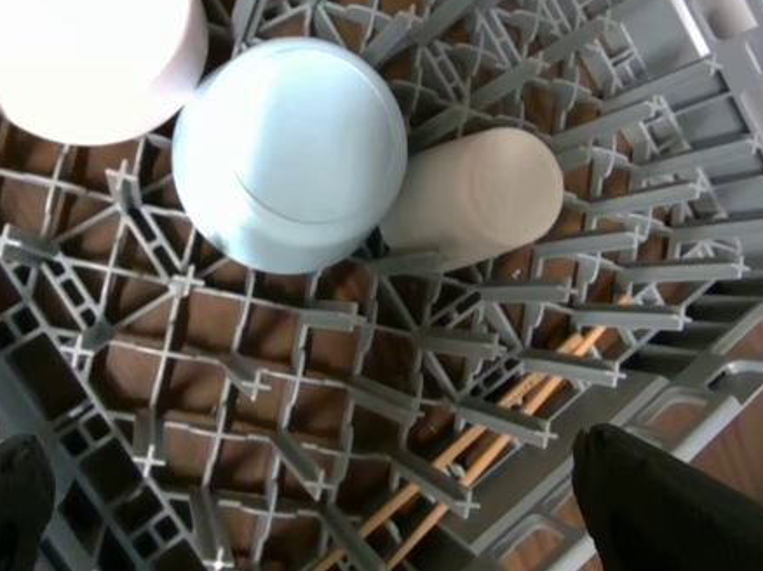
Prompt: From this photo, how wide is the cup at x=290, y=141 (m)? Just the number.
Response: 0.102

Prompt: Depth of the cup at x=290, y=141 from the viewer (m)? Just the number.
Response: 0.252

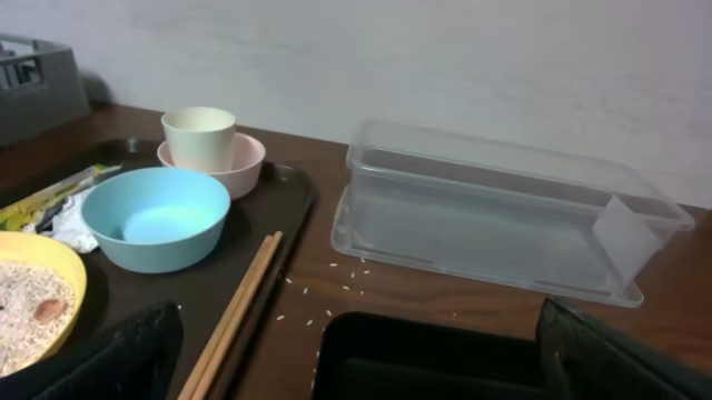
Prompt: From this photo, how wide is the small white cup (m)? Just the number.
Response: 0.064

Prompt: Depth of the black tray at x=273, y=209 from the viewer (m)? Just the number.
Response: 0.419

